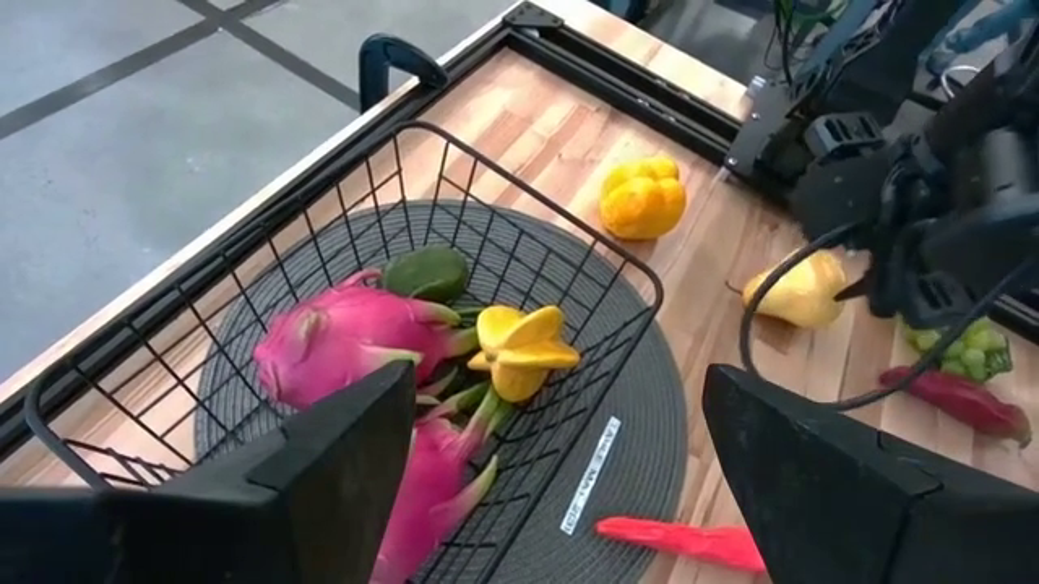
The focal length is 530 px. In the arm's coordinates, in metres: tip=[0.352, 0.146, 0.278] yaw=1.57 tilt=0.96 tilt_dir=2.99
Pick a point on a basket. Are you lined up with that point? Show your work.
Basket: pixel (185, 427)
Where the gripper would land, going straight down: (458, 556)
Offset right in the picture ≈ -0.188 m
Offset up in the picture ≈ 0.081 m
Picture right, in the arm's axes = (cos(yaw), sin(yaw)) = (cos(1.57), sin(1.57)) = (0.001, 1.000)
Picture up, in the arm's axes = (-sin(yaw), cos(yaw)) = (-1.000, 0.001)
Move = offset right · picture right + offset up · picture up = -0.188 · (0.001, 1.000) + 0.081 · (-1.000, 0.001) = (-0.081, -0.188) m
New position = tip + move = (0.352, 0.146) + (-0.081, -0.188) = (0.271, -0.042) m
Length of the move = √((-0.081)² + (-0.188)²) = 0.205 m
Lined up (within 0.02 m)? 0.205 ≥ 0.02, so no
